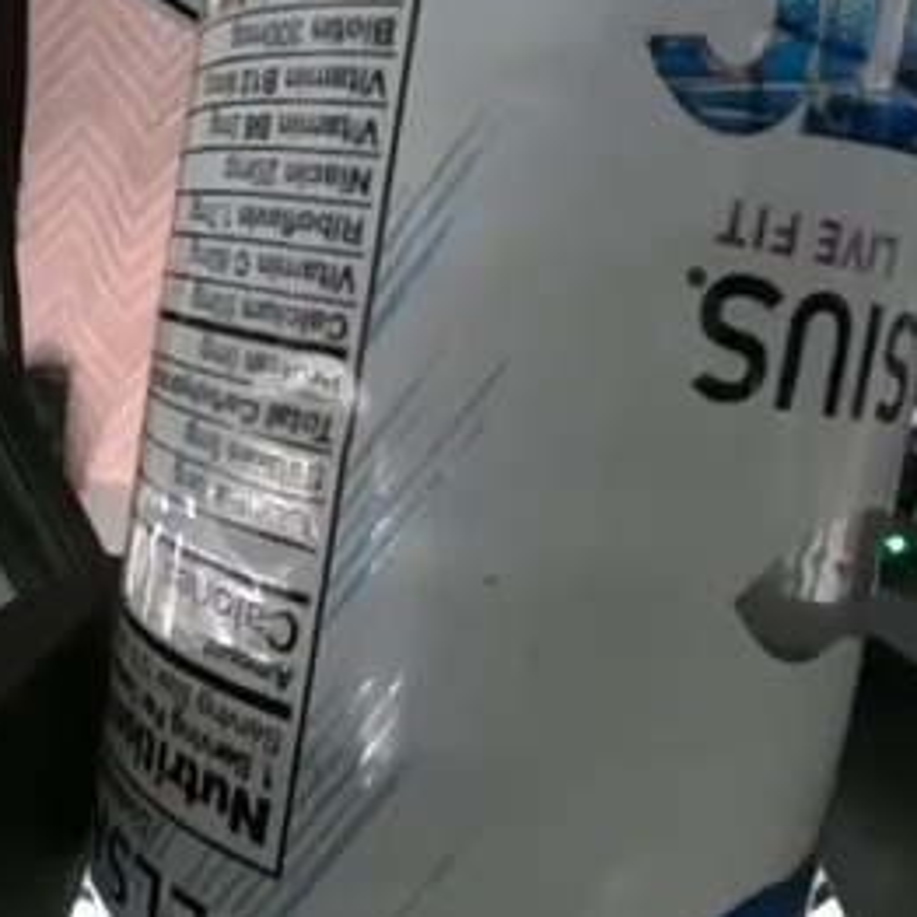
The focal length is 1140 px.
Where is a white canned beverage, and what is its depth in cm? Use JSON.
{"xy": [589, 43], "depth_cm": 6.9}
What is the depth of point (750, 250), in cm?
7.1
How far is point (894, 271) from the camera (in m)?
0.074
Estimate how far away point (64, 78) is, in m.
2.198
